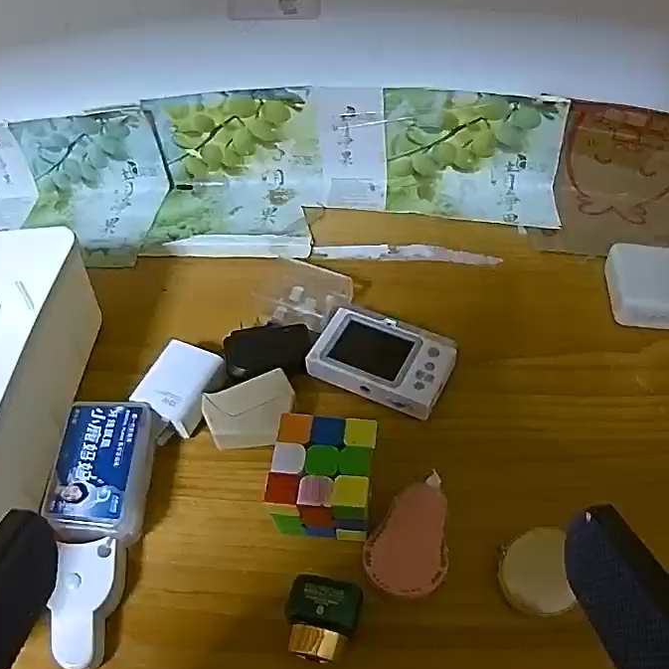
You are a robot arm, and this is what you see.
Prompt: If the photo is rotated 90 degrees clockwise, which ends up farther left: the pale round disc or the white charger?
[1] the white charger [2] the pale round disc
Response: 2

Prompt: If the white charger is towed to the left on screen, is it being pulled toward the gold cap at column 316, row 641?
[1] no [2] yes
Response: 1

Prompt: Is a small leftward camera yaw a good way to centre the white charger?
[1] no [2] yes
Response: 2

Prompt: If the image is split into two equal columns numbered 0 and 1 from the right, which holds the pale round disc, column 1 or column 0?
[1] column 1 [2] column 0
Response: 2

